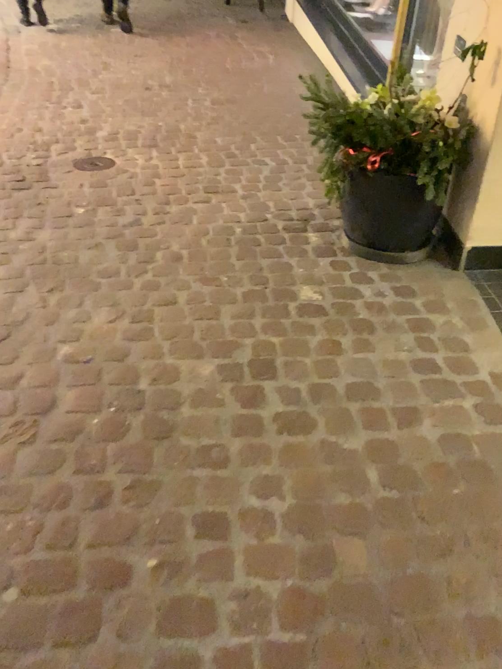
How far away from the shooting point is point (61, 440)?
1816 millimetres

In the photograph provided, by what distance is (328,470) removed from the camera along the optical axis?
175cm

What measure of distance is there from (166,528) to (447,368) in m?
0.99

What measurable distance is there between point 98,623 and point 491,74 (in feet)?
6.58

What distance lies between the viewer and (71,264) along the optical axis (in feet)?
8.66

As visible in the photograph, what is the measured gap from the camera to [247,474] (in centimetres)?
174

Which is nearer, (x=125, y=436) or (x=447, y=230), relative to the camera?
(x=125, y=436)

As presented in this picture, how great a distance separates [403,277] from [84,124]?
230 centimetres

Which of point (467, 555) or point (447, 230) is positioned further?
point (447, 230)

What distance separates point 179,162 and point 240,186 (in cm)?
43

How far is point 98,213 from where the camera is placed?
9.99 feet

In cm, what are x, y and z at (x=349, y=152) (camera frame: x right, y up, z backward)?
(35, 65, -253)

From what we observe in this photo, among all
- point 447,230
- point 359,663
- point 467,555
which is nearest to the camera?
point 359,663

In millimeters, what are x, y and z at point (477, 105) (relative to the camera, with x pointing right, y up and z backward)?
(772, 782, -2400)

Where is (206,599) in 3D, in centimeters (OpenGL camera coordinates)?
(-9, -52, -144)

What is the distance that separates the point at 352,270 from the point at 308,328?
0.45 m

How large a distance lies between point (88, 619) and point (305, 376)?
930 mm

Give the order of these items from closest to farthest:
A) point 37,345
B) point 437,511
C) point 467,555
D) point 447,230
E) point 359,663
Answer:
1. point 359,663
2. point 467,555
3. point 437,511
4. point 37,345
5. point 447,230

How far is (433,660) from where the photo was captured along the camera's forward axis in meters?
1.34

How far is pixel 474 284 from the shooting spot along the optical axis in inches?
102

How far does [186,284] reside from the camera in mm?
2529

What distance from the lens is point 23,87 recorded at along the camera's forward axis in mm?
4654

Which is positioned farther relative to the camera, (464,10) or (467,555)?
(464,10)
